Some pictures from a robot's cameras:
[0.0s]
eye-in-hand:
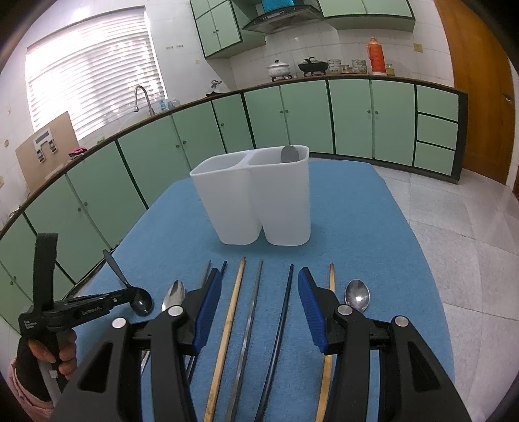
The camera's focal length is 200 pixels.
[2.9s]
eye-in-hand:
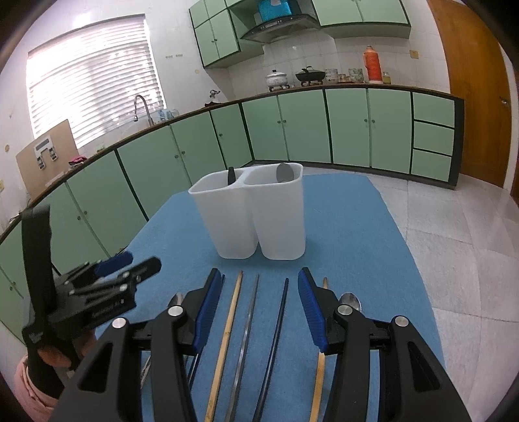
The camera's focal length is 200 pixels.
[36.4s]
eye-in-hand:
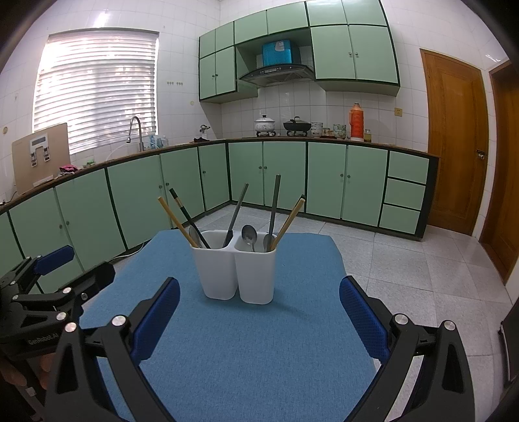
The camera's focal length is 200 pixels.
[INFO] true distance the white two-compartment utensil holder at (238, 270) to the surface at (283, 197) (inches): 67.2
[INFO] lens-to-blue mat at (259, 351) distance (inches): 10.4
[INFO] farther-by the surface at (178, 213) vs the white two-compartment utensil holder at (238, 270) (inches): 54.6
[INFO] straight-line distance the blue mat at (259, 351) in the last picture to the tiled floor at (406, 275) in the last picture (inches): 49.6
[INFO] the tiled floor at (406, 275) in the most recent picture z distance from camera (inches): 40.9
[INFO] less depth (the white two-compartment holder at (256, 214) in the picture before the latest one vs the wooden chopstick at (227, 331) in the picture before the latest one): wooden chopstick
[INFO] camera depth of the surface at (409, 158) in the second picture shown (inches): 46.7
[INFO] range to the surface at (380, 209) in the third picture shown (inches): 58.6
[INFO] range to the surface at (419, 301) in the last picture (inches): 32.5
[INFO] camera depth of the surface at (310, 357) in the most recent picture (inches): 9.6
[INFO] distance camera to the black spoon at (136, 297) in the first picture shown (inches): 9.1
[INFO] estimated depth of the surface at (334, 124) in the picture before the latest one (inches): 56.6
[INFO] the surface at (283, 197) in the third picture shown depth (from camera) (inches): 78.1
